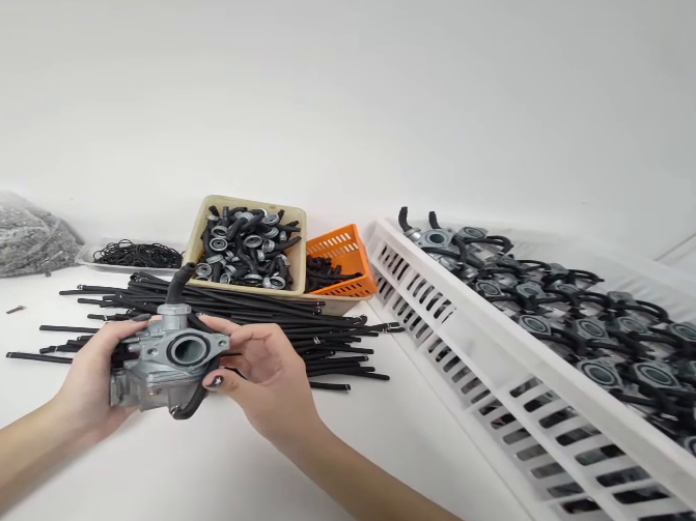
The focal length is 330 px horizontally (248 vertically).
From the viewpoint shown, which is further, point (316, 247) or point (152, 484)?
point (316, 247)

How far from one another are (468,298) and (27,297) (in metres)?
0.500

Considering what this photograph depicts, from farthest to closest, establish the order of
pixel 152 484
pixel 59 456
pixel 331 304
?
pixel 331 304 > pixel 152 484 > pixel 59 456

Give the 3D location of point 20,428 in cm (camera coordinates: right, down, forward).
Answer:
(-18.7, 13.2, 13.3)

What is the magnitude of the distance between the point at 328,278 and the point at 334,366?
16.9 cm

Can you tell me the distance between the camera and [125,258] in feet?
1.344

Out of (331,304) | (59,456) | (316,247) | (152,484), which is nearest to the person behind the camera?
(59,456)

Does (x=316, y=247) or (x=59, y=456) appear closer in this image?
(x=59, y=456)

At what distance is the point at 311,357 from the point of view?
0.373 m

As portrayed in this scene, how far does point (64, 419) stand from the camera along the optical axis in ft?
0.472

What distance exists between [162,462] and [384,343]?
0.311 meters

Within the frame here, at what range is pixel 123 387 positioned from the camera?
0.179m

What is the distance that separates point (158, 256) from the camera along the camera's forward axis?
1.432 feet

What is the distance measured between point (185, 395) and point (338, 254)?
38.7cm

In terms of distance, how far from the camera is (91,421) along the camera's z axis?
0.158 m

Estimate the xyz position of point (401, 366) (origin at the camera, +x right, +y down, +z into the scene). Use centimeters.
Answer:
(6.0, 16.6, 41.5)

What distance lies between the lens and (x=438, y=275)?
1.391ft

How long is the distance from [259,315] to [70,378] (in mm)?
214

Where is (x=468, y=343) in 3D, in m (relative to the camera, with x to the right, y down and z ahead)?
(0.117, 0.115, 0.391)

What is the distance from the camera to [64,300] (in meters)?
0.311

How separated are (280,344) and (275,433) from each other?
0.258 feet

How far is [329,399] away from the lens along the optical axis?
331 millimetres
